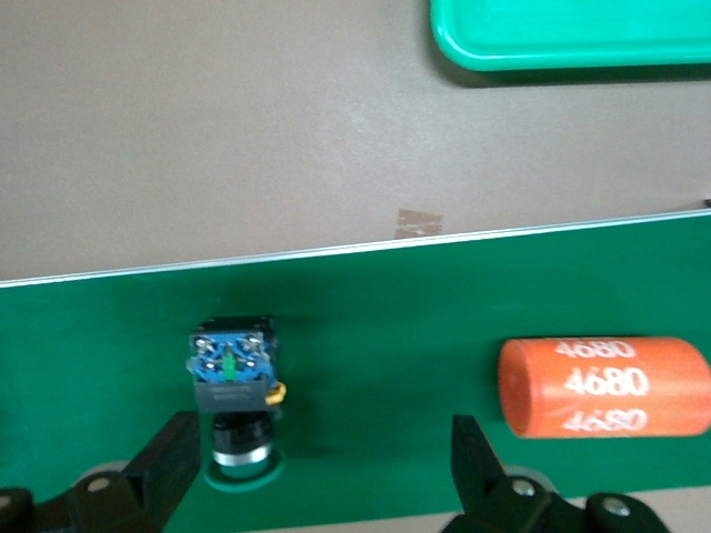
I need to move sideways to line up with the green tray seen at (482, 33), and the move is 3.5 inches right.
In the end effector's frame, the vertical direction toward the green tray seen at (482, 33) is up.
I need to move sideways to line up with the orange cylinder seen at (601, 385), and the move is 4.7 inches right.
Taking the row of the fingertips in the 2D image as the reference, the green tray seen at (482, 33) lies above it.
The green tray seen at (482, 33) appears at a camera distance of 10.4 inches.
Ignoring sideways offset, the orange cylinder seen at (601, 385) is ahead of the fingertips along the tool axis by 1.0 inches.
